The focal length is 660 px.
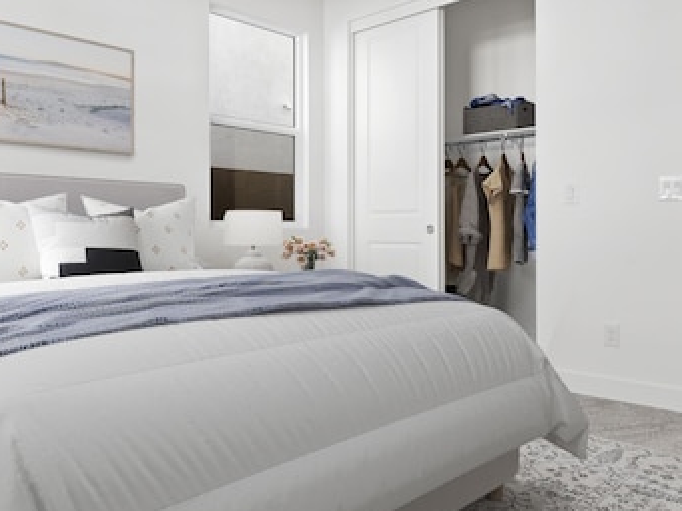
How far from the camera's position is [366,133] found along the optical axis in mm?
4748

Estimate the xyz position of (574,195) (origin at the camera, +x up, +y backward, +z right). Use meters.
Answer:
(0.33, -3.60, 1.28)

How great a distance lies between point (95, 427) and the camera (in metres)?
1.02

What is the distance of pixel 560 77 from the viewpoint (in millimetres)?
3640

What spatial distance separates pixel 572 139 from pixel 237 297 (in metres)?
2.52

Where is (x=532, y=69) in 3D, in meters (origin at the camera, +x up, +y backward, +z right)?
(1.35, -4.79, 1.39)

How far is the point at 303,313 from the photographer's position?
1.62 metres

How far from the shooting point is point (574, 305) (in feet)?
11.8

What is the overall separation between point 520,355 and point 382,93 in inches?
122

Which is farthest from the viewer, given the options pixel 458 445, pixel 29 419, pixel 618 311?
pixel 618 311

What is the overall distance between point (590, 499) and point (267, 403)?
53.7 inches

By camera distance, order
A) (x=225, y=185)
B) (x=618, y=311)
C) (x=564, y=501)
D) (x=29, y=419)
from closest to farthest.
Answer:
(x=29, y=419) → (x=564, y=501) → (x=618, y=311) → (x=225, y=185)

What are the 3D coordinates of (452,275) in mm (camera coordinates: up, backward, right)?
(-148, -4819, 817)

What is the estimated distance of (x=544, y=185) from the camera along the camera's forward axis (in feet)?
12.2

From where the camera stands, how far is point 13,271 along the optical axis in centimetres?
266

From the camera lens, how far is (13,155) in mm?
3335

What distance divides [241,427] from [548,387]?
1131mm

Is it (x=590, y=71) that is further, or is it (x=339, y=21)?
(x=339, y=21)

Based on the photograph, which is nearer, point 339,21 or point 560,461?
point 560,461

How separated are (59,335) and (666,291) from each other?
2936 millimetres

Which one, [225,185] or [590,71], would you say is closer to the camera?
[590,71]

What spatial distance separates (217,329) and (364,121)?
3585 mm

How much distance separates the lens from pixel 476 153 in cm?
493
